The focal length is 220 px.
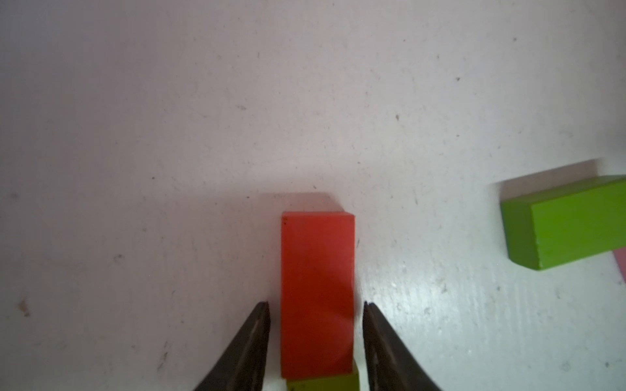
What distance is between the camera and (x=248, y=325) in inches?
3.12

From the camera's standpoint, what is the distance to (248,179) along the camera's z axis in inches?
3.75

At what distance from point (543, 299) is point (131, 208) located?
19.8 cm

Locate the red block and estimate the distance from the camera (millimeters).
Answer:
(317,270), 85 millimeters

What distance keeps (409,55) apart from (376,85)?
20 millimetres

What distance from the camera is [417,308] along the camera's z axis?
10.4cm

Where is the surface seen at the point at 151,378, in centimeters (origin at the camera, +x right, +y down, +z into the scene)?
(-6.9, 7.4, 9.3)

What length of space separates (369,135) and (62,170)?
0.420ft

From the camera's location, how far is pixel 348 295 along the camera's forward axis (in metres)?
0.086

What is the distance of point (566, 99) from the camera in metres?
0.108

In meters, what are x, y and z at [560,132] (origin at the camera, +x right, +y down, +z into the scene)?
(0.122, -0.028, 0.108)

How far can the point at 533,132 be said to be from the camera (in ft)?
0.348

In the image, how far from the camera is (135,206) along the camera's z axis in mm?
91

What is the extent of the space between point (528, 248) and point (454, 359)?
6.0 cm

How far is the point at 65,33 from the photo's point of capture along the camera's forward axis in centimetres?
8.7
